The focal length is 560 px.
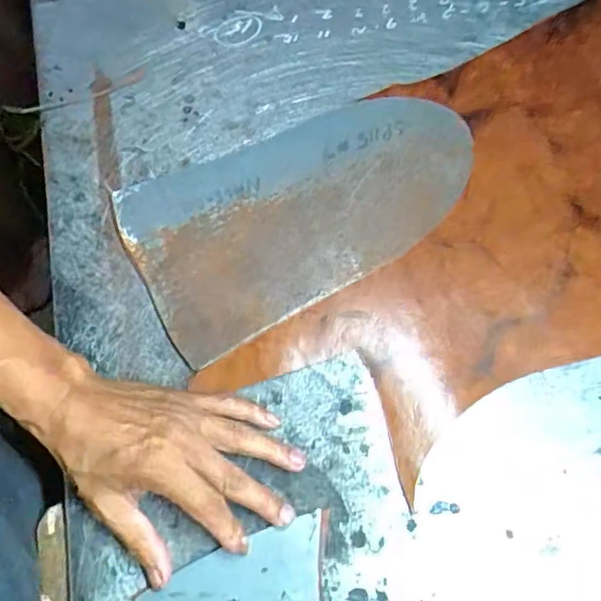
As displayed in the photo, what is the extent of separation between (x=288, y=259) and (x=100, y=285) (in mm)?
148

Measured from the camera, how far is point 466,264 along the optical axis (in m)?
0.426

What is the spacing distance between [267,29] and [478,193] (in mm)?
253

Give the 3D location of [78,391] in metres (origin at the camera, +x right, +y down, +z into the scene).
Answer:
(-0.140, 0.057, 0.351)

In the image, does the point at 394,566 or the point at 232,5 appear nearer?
the point at 394,566

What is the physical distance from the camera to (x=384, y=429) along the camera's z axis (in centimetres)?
39.1

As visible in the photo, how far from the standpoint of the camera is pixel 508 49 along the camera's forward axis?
0.498 m

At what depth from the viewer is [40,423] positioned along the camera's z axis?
34.3 centimetres

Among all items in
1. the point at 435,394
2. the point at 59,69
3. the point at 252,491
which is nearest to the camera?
the point at 252,491

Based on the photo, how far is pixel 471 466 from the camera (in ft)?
1.247

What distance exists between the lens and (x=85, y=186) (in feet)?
1.524

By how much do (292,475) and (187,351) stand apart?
0.381 ft

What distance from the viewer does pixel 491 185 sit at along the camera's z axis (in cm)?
44.6

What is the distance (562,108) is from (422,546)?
1.210 ft

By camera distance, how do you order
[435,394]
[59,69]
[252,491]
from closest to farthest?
1. [252,491]
2. [435,394]
3. [59,69]

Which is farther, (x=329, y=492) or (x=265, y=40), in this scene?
(x=265, y=40)

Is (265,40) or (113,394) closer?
(113,394)

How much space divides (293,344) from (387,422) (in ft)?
0.286

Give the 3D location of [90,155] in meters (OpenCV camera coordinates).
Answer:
(-0.178, -0.122, 0.471)

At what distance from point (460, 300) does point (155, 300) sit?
23.1 cm

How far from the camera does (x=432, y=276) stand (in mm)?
424

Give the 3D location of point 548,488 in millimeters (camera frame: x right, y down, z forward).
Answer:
(167, 126, 374)

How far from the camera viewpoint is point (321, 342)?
411 millimetres
